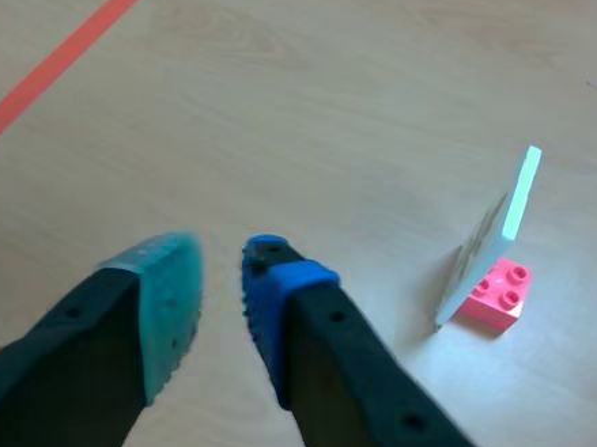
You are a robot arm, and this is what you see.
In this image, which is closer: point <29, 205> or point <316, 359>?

Of point <316, 359> and point <29, 205>, the one nearer the lens is point <316, 359>.

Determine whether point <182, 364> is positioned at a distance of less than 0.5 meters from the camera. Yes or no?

Yes.

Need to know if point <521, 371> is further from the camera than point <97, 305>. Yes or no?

Yes.

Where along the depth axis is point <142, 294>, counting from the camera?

The distance from the camera to point <142, 294> is 0.097 meters.

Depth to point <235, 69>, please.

The z-distance from the camera to point <235, 69> is 0.398 meters.

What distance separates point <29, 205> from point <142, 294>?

From point <29, 205> to point <142, 294> it is 0.264 meters.

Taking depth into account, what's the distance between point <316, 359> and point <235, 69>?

Measured in 3D, the distance from point <316, 359> to point <235, 69> is 0.346 meters.

